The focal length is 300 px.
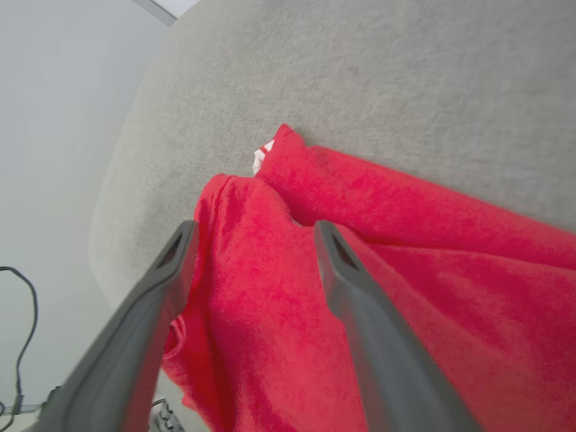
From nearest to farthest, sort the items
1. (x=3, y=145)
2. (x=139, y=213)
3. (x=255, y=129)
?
(x=255, y=129) → (x=139, y=213) → (x=3, y=145)

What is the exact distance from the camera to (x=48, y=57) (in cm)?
68.3

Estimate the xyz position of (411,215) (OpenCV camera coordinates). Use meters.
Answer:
(0.056, 0.000, 0.141)

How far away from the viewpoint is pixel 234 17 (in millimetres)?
317

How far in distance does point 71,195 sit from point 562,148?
968mm

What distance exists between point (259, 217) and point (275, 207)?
11 mm

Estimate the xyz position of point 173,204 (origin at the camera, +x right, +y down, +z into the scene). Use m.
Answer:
(-0.115, -0.012, 0.282)

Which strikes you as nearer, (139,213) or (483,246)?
(483,246)

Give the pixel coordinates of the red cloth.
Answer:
(409, 288)

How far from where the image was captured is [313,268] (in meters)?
0.151

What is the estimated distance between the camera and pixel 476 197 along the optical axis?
0.128m

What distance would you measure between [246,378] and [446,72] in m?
0.191

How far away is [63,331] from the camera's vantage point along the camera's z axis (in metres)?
0.794

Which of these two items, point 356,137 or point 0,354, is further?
point 0,354

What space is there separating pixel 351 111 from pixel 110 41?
89.8cm

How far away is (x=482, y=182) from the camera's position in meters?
0.128

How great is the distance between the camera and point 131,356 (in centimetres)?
5.9

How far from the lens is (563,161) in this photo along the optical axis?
114mm
